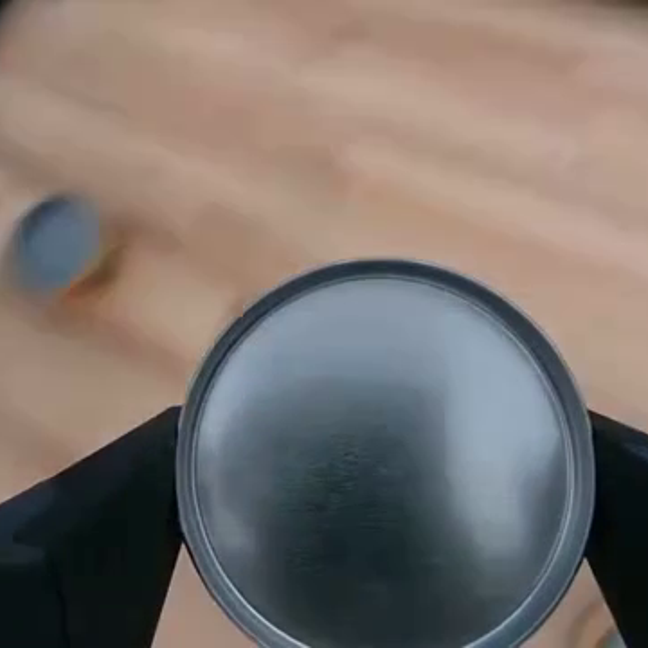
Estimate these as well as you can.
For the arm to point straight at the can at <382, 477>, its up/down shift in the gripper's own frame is 0.2 in down.
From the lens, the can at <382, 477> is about 4.1 in away.
